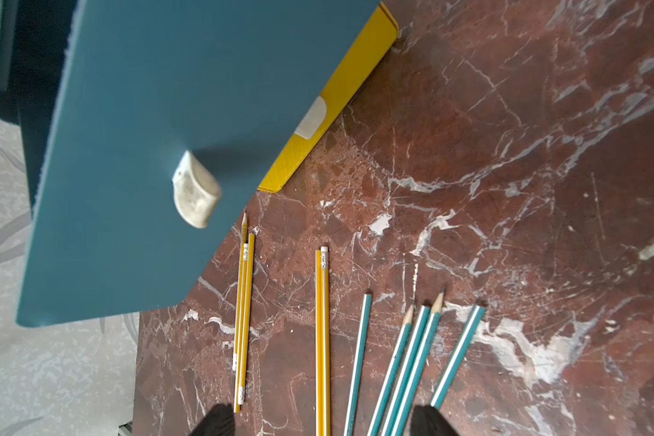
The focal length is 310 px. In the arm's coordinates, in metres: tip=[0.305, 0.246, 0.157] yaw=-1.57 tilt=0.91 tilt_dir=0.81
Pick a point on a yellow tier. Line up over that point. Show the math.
Yellow tier: at (334, 96)
Going straight down, the gripper lands at: (476, 345)
Offset right in the image ≈ -0.100 m
Offset up in the image ≈ 0.191 m
Image right, in the arm's axes = (cos(yaw), sin(yaw)) = (cos(-1.57), sin(-1.57)) = (0.001, -1.000)
Image up, in the arm's axes = (-sin(yaw), cos(yaw)) = (1.000, 0.001)
Move = offset right × image right + offset up × image up = -0.100 × (0.001, -1.000) + 0.191 × (1.000, 0.001) = (0.191, 0.100) m
Goal = tip + move = (0.305, 0.246) + (0.191, 0.100) = (0.496, 0.346) m
Distance to move = √(0.191² + 0.100²) = 0.216 m
Lined up before moving (within 0.02 m)? 0.216 ≥ 0.02, so no
